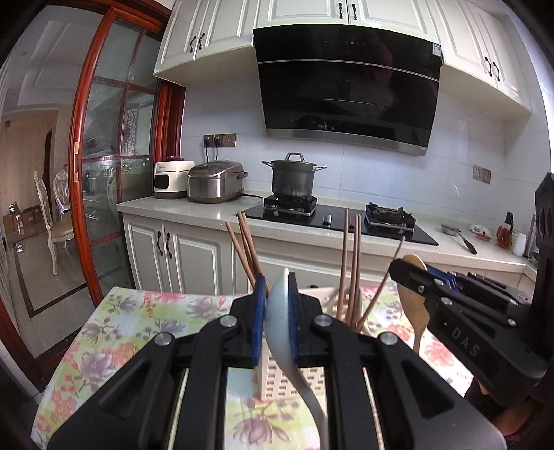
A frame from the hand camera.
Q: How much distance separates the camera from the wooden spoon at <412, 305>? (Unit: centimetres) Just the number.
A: 13.4
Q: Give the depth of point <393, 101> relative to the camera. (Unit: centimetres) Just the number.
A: 78.1
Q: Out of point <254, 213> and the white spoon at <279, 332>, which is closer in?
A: white spoon at <279, 332>
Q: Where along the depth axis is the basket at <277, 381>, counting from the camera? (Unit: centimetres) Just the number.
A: 20.7
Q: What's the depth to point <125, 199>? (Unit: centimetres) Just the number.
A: 119.4
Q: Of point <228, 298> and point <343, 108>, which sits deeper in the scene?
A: point <343, 108>
